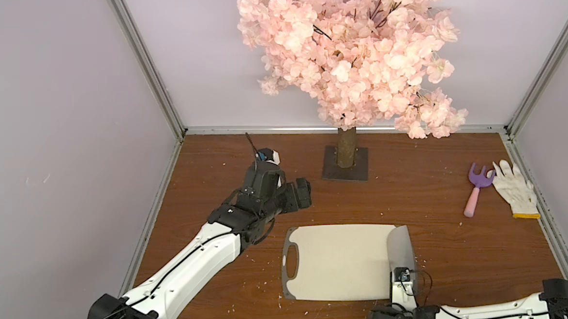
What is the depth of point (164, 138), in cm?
122.0
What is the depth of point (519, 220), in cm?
100.4
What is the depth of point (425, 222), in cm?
100.6
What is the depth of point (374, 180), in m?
1.11
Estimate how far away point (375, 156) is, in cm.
115.5
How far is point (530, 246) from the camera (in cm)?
95.5
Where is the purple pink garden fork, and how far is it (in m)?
(481, 180), 1.075 m
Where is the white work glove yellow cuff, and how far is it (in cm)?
(521, 195), 105.4 cm
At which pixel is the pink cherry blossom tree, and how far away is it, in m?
(370, 48), 0.659 m
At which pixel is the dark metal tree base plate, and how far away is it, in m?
(331, 169), 1.125 m
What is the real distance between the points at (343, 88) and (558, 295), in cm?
49.9
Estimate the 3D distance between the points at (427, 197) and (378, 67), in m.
0.53
